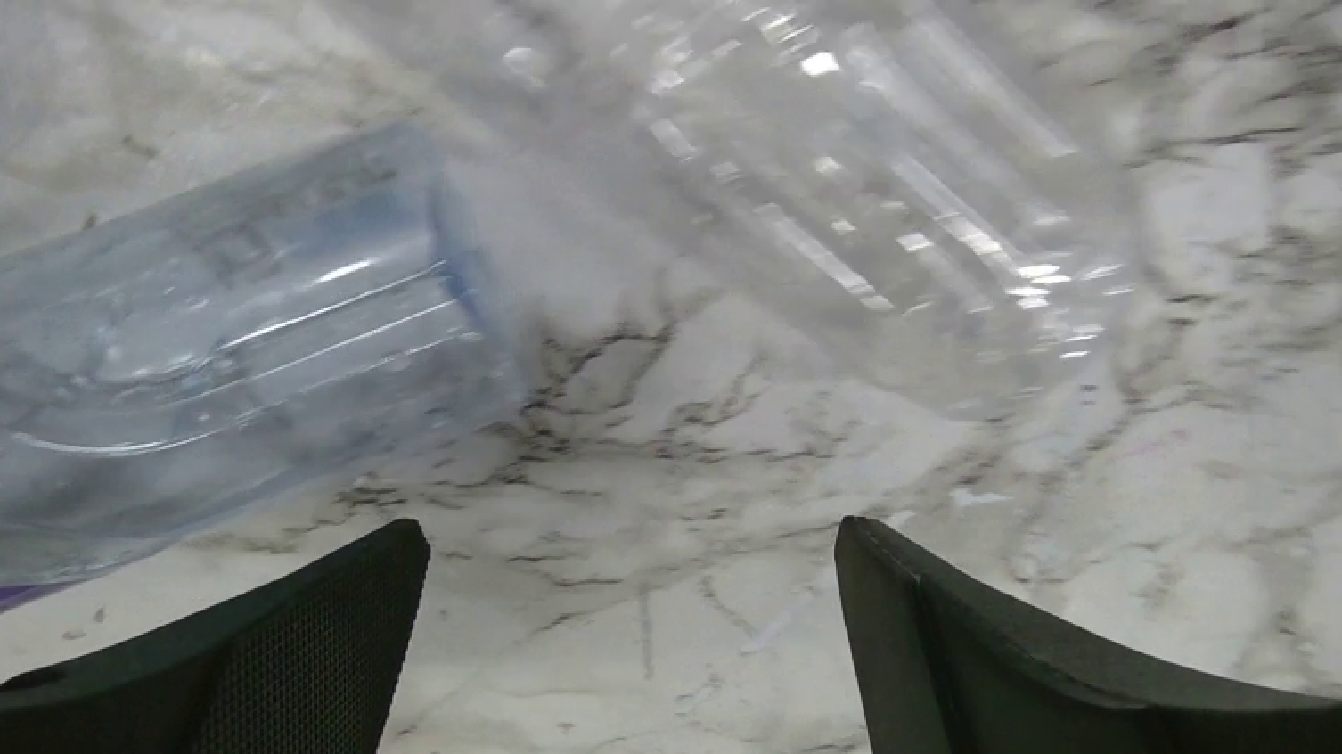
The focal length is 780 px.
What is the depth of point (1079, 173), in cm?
19.0
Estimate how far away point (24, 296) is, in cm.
15.3
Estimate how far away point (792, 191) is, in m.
0.177
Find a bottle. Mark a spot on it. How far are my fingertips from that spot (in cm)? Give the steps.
Where the fingertips would meet: pixel (628, 534), depth ≈ 14.9 cm
Bottle: pixel (246, 339), depth ≈ 16.5 cm
Ahead = object depth − fingertip depth = 16.5 − 14.9 = 1.6 cm
Right of the fingertips ≈ -8.3 cm
Down from the fingertips ≈ -4.0 cm
Distance = √(ahead² + right² + down²) = √(1.6² + (-8.3)² + (-4.0)²) = 9.4 cm
